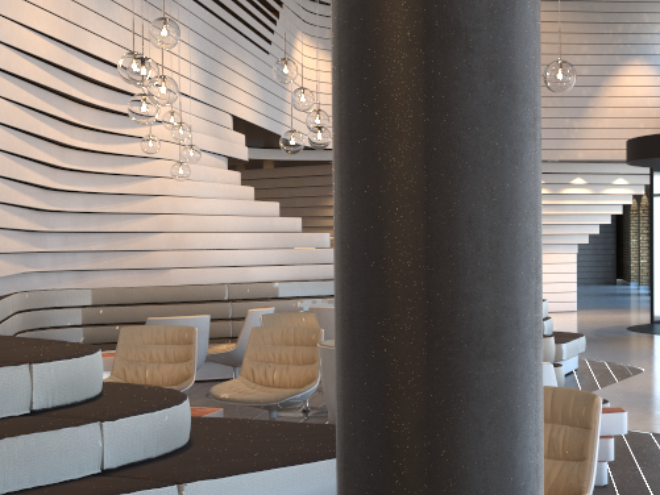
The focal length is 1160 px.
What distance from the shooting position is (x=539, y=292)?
2.02m

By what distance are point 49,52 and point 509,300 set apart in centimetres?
757

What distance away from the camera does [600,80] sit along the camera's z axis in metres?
19.7

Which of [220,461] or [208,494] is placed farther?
[220,461]

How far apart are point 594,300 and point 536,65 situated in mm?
23926

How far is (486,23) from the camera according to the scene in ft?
6.31

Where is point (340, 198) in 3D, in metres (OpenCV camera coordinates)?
(0.02, -0.09, 2.03)

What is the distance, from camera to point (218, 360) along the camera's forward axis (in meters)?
9.96

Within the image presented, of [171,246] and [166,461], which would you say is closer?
[166,461]

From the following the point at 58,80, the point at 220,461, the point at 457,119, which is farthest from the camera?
the point at 58,80

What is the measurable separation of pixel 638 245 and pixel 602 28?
1273 cm

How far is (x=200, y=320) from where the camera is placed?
906cm

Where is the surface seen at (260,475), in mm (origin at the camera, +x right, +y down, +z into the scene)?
(-231, 763, 3878)

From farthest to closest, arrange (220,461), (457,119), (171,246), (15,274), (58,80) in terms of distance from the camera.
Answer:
1. (171,246)
2. (15,274)
3. (58,80)
4. (220,461)
5. (457,119)

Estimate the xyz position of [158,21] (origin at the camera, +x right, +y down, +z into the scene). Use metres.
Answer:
(-0.89, -1.18, 6.17)

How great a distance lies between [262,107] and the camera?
15.8 m

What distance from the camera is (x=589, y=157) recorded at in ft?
64.5

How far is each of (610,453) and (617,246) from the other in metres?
33.7

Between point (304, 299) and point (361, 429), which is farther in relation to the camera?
point (304, 299)

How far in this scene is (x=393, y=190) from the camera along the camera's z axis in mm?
1933

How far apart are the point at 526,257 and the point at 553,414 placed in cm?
235

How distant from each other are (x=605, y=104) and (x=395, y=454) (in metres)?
18.6

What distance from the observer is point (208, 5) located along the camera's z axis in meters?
13.2
